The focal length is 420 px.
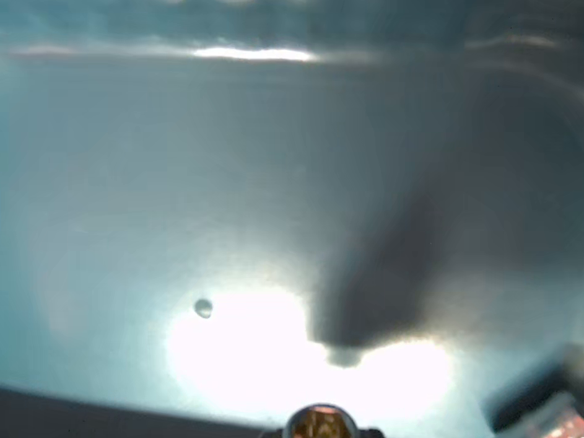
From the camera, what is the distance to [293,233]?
110 millimetres

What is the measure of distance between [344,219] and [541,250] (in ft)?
0.16

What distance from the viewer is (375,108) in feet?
0.32

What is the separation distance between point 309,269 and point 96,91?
6.9cm

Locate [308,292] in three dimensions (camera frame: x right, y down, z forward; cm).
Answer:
(0.5, 1.8, 11.3)

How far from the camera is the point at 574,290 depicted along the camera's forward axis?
0.10 m

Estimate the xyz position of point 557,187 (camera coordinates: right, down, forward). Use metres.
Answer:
(0.061, -0.007, 0.093)

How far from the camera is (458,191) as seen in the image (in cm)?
9.8

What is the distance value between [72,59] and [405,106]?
8.3 cm

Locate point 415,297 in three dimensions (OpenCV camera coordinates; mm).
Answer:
(33, 19, 108)

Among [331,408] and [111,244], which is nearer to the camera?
[331,408]

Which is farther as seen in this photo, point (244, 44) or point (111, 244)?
point (111, 244)

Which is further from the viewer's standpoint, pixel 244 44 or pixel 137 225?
pixel 137 225

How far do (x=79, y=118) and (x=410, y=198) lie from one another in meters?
0.09

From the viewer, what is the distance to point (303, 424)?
8.8cm

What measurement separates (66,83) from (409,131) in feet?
0.28

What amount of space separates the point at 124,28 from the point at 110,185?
0.125ft

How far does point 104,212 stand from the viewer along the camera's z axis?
0.391 feet

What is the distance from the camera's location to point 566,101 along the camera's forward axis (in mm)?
86

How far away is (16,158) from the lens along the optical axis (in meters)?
0.12

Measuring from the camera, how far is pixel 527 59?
8.6 centimetres
